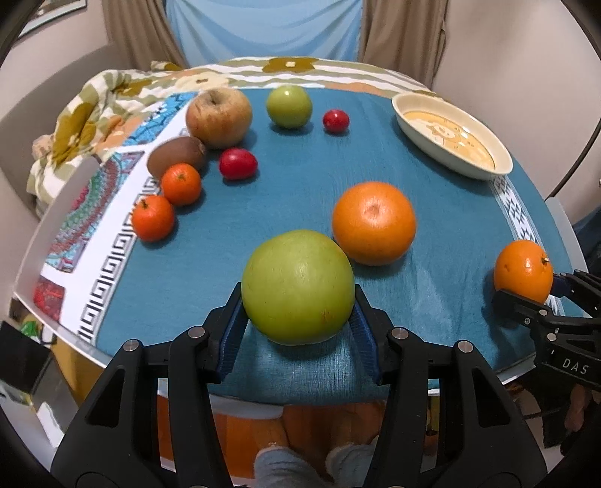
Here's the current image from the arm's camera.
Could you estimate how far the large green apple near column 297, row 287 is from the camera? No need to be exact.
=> roughly 0.08 m
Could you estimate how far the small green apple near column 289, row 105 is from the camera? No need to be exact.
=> roughly 0.23 m
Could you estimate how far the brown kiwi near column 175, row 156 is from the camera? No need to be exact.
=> roughly 0.18 m
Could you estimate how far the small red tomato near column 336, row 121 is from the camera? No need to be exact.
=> roughly 0.24 m
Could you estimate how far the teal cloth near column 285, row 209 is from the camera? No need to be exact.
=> roughly 0.19 m
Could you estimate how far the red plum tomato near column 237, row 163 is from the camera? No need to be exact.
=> roughly 0.19 m
